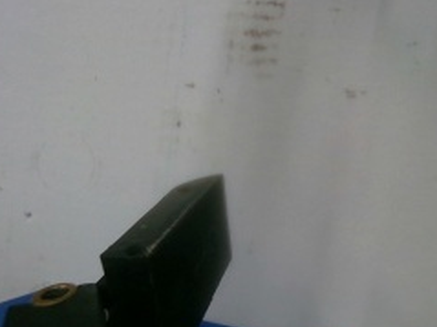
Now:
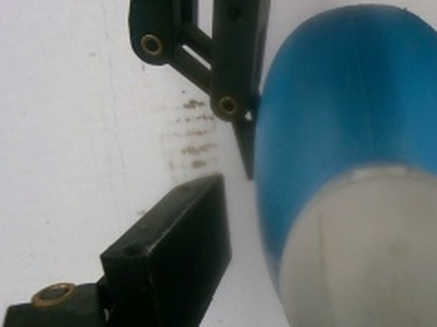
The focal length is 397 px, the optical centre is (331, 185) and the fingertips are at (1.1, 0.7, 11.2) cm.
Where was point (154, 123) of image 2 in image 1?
[224, 1]
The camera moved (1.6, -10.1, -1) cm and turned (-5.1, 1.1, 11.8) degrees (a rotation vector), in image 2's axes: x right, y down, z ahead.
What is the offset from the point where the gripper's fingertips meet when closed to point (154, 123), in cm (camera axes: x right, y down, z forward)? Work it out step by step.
Match in image 1: (224, 1)
Lens distortion: small
Corrected for the turn = (224, 1) rotated by (5.1, -1.1, -11.8) degrees = (170, -17)
Shift in y = -17 - 123 = -140 px
Pixels from centre = -17 - 185 = -202 px
Depth = (focal length × move down - pixels from centre × move ahead) / shift = (397 × (-10.1) - (-202) × (-1)) / (-140) = (-4009.7 - 202) / (-140) = -4211.7 / (-140) = 30.1 cm
Right of the camera = (x - centre x) × depth / focal length = (154 - 331) × 30.1 / 397 = -13.4 cm
Down from the camera = (y - centre y) × depth / focal length = (123 - 185) × 30.1 / 397 = -4.7 cm
From the fingertips = (right, down, depth) - fingertips = (-13.4, -4.7, 30.1) - (1.1, 0.7, 11.2) = (-14.5, -5.4, 18.9) cm
If I closed now, would that point be between the fingertips? no
